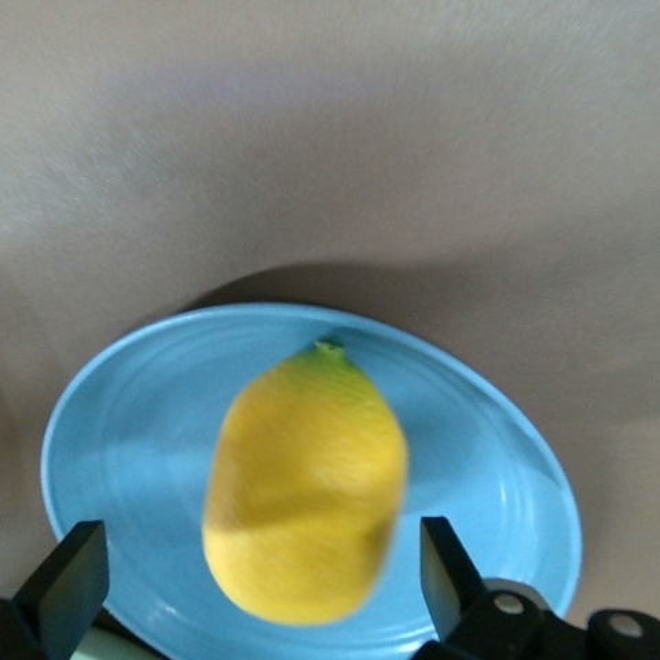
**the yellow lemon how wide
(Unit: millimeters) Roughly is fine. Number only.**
60

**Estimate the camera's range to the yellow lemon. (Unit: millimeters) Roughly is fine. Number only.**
152

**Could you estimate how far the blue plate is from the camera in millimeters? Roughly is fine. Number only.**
219

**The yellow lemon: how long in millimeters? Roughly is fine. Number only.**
90

